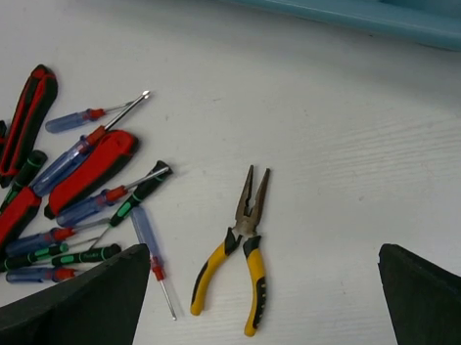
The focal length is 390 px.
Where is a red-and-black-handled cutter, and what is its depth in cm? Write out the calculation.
Position in the image: (39, 94)
Endpoints: (12, 121), (37, 132)
Size in pixels = √((37 - 12)² + (132 - 121)²) = 27 px
Physical size ≈ 3.2 cm
Depth = focal length × physical size / size in pixels = 390 × 3.2 / 27 = 46.2 cm
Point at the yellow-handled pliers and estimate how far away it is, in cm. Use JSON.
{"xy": [248, 219], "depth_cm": 37.9}
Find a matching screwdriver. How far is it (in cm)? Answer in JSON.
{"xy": [89, 206], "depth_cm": 42.8}
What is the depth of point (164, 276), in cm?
41.2
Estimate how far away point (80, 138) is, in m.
0.435
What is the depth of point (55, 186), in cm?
44.9
